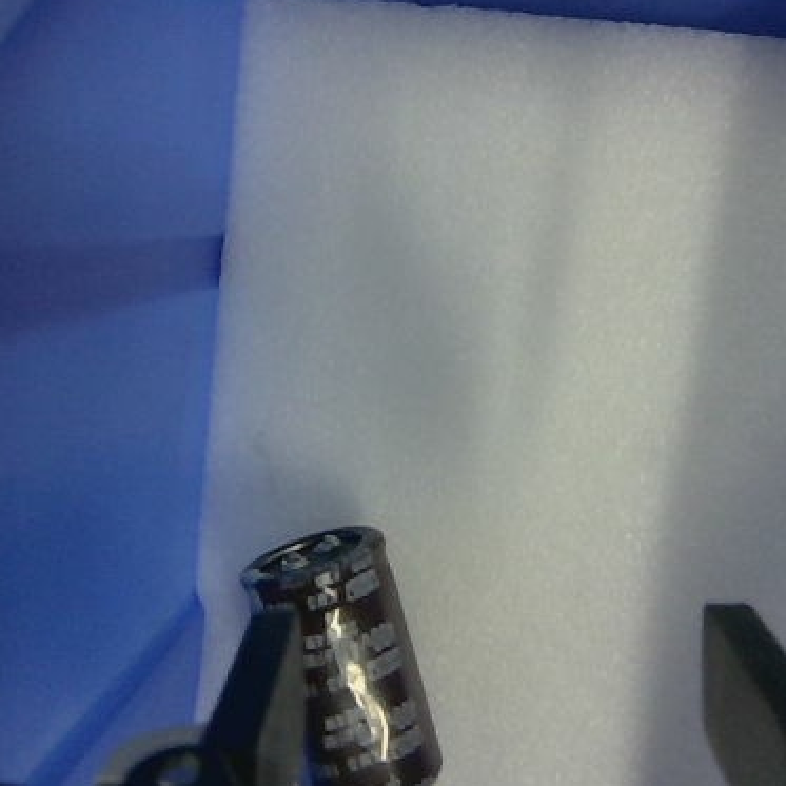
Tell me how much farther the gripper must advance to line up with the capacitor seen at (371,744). The approach-axis offset between the TCP and the capacitor seen at (371,744) is 0.041 meters.
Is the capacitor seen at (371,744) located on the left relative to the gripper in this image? Yes.
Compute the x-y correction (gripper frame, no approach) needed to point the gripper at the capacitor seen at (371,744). The sideways and vertical offset from the gripper's axis to the capacitor seen at (371,744) is 0.024 meters to the left and 0.039 meters down.
